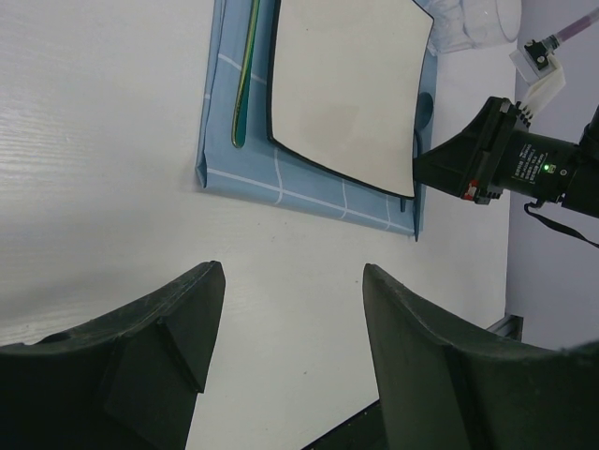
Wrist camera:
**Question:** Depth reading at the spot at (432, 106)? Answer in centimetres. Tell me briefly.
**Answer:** Approximately 45 cm.

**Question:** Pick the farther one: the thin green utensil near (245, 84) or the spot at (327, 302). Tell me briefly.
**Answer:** The spot at (327, 302), I'd say.

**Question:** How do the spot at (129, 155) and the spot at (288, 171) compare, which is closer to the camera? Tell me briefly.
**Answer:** the spot at (129, 155)

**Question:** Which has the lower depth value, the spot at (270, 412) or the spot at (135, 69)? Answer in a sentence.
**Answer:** The nearer one is the spot at (135, 69).

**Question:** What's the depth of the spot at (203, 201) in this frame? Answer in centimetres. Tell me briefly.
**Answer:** 25 cm or so.

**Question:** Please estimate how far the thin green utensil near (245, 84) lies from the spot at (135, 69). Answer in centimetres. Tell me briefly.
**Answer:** Just about 8 cm.

